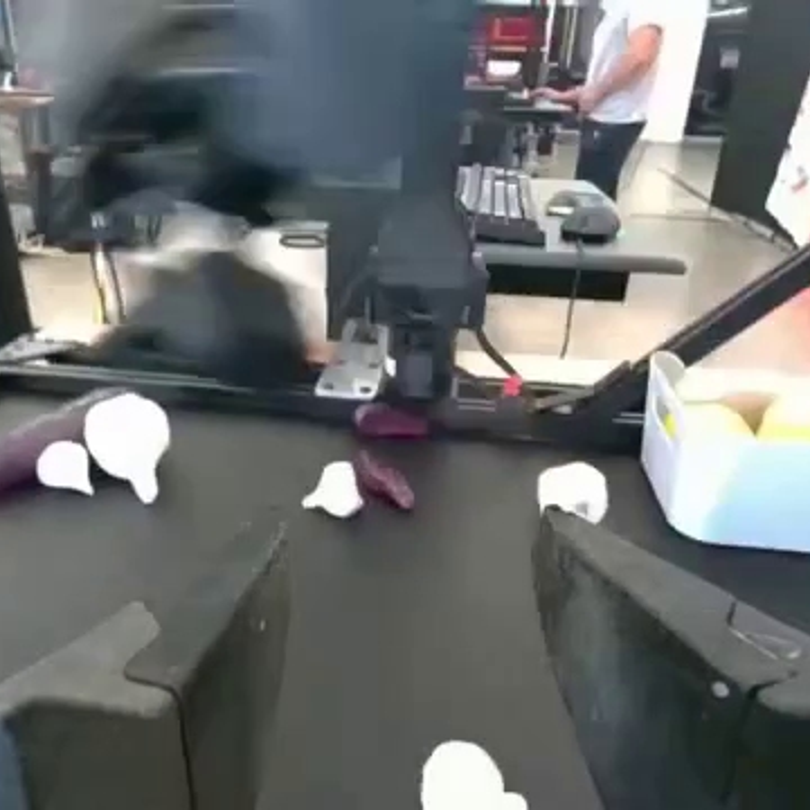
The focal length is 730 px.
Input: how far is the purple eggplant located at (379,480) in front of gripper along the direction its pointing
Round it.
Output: 14 inches
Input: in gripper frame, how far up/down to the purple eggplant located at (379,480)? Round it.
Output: down by 6 inches
